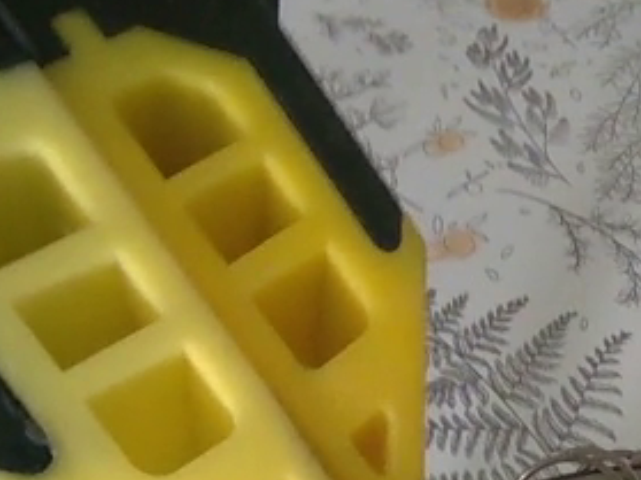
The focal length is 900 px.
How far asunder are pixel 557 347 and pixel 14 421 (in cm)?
23.6

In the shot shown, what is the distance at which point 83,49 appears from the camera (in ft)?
0.32

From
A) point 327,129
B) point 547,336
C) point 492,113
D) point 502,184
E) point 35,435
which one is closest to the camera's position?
point 35,435

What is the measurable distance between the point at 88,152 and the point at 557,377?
0.730 ft

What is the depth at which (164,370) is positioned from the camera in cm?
8.8

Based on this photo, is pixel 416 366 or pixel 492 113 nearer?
pixel 416 366

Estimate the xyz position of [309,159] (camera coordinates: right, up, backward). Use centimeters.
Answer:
(-0.1, 0.9, -10.1)

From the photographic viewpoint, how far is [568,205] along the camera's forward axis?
33.9cm

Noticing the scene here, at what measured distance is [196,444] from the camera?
0.10 m

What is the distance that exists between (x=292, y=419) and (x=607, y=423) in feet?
0.68

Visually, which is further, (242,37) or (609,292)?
(609,292)

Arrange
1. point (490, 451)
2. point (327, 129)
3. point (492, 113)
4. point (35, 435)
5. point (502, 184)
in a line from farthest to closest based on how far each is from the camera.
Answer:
point (492, 113), point (502, 184), point (490, 451), point (327, 129), point (35, 435)

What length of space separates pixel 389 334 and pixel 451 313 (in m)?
0.22

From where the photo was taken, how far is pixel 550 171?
35.4cm

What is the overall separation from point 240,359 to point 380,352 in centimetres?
1.6

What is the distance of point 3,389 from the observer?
84 millimetres

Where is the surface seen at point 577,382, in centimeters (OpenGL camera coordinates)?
(8.4, -4.6, -28.2)

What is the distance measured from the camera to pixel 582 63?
400 millimetres

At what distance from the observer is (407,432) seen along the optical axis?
0.09 meters

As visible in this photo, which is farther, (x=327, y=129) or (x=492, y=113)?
(x=492, y=113)

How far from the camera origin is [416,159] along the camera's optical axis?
369 mm

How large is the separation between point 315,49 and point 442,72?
0.06 metres

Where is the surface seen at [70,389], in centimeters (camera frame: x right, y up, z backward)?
(-2.2, -1.4, -8.4)
